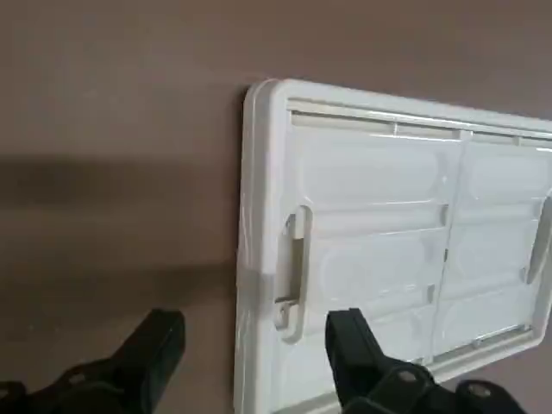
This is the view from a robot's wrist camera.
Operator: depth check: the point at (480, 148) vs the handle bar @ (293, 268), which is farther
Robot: The point at (480, 148)
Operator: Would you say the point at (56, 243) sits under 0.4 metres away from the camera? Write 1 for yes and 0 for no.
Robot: 1
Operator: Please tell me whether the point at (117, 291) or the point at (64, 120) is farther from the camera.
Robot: The point at (117, 291)
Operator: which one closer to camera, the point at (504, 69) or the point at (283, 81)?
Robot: The point at (283, 81)
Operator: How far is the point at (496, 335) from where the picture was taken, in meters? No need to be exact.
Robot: 0.41 metres
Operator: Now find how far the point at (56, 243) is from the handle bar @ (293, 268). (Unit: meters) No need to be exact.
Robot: 0.16 metres
